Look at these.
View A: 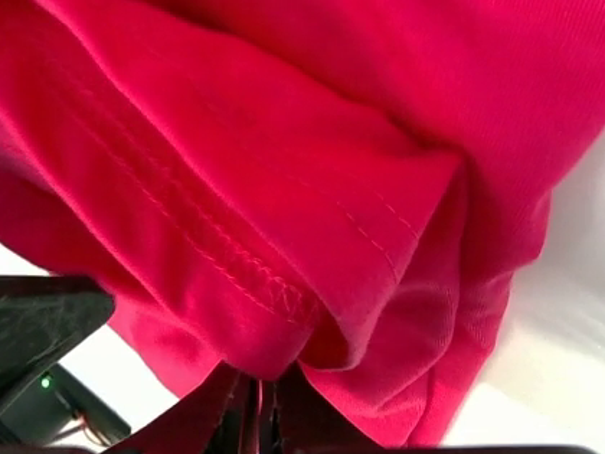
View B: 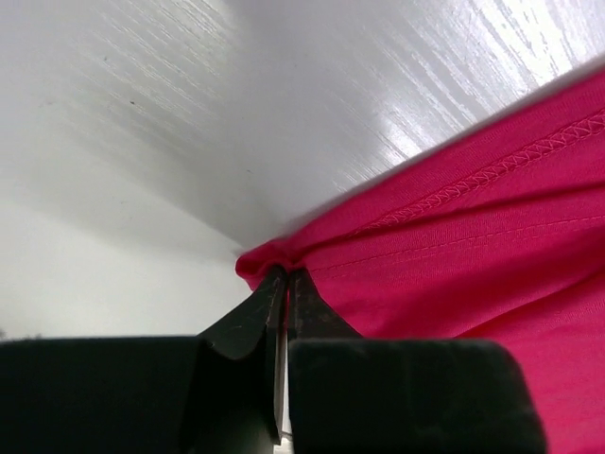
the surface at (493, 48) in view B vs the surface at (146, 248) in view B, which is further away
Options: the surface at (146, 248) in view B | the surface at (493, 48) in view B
the surface at (146, 248) in view B

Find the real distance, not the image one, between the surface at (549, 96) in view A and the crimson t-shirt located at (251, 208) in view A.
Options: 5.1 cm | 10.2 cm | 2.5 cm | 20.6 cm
5.1 cm

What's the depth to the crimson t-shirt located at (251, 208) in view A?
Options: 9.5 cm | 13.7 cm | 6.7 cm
9.5 cm

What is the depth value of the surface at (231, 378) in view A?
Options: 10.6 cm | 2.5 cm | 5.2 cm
10.6 cm

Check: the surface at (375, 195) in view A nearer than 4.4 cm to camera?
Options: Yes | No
No

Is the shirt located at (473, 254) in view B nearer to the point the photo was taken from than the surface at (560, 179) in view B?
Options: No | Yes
No

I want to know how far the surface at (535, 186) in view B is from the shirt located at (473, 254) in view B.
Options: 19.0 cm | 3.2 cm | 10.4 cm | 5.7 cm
3.2 cm

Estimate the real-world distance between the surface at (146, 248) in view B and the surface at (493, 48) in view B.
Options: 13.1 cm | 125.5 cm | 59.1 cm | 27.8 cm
13.1 cm

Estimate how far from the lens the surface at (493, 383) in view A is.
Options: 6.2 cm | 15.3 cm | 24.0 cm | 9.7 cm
15.3 cm

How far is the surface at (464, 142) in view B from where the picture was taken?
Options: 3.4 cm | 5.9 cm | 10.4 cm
10.4 cm

